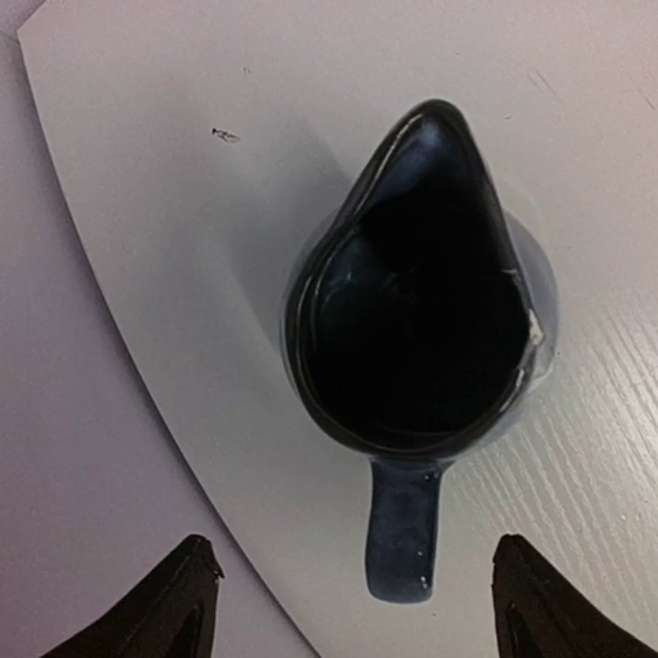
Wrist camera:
Query: Check whether the end effector's approach axis comes within 30 millimetres of the dark blue mug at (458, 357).
Result: nope
Query: What is the projected distance from the fingertips to the dark blue mug along the approach direction, in mm?
Result: That'd be 20 millimetres.
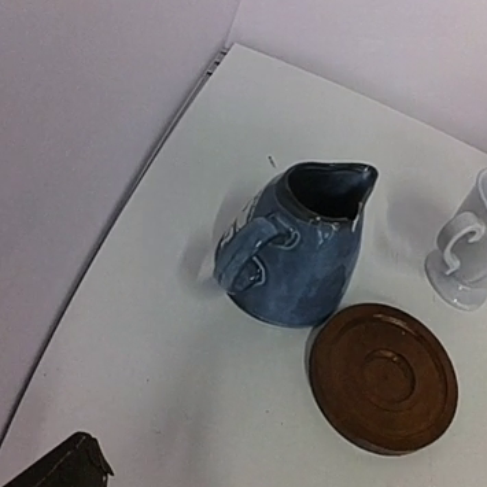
Query: What is the projected distance from the fingertips to the round brown saucer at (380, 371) along the approach direction, in mm?
Result: That'd be 169 millimetres.
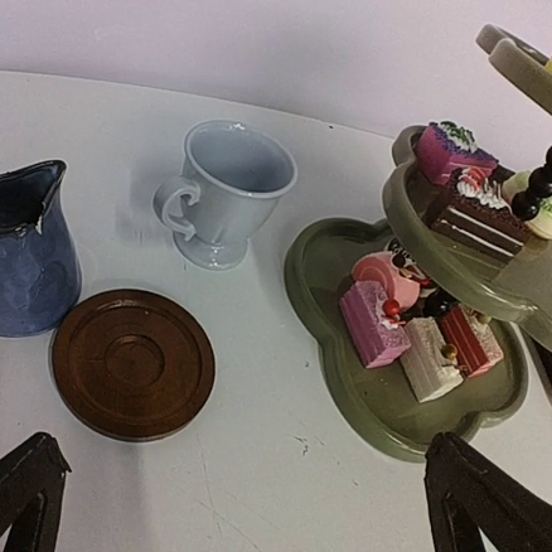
Query: What is the projected distance from the fingertips to the round brown saucer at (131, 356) along the approach direction, in mm?
Result: That'd be 153 millimetres.
